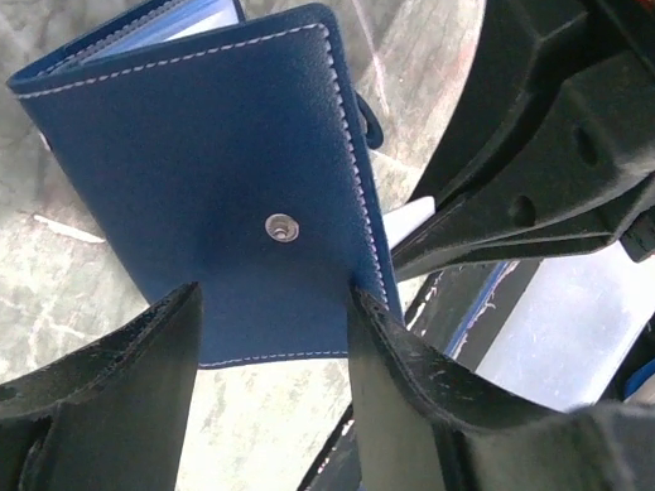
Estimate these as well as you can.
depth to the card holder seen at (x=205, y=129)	12 centimeters
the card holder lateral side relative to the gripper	Left
